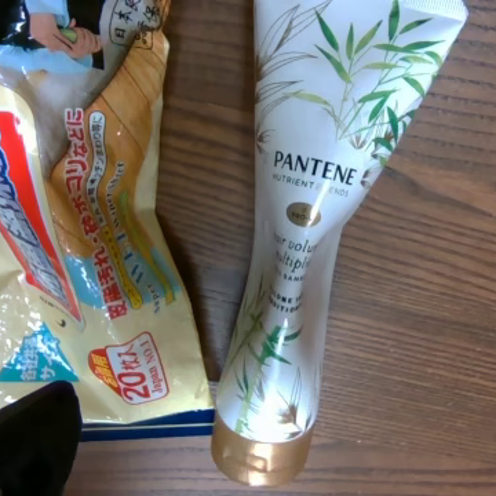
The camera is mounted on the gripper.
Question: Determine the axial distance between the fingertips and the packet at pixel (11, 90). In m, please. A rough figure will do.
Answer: 0.07 metres

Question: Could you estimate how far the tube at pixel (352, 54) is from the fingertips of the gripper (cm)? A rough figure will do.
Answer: 12 centimetres

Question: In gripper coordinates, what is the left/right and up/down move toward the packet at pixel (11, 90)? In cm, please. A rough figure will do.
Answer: left by 9 centimetres, up by 6 centimetres

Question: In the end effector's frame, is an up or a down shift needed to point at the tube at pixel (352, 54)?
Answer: up

